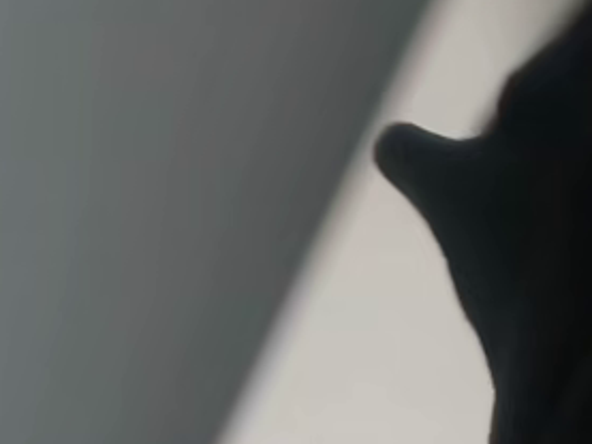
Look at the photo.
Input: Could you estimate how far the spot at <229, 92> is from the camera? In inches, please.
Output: 22.3 inches, roughly.
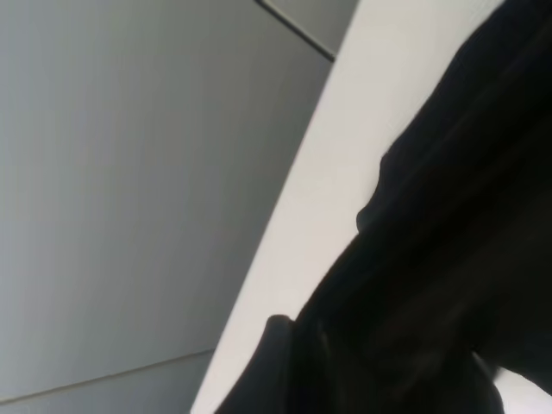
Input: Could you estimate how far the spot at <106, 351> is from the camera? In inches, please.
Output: 21.0 inches, roughly.
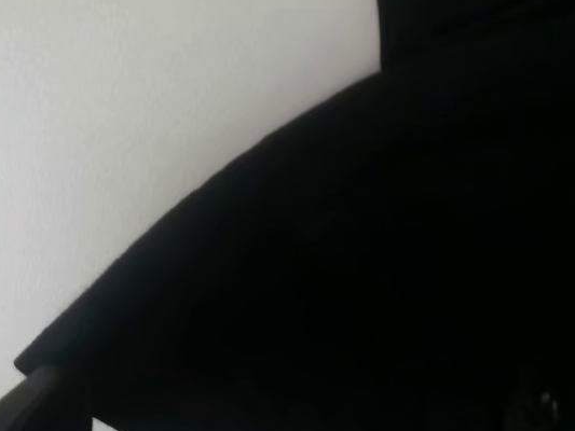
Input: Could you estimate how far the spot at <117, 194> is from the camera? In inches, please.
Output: 4.9 inches, roughly.
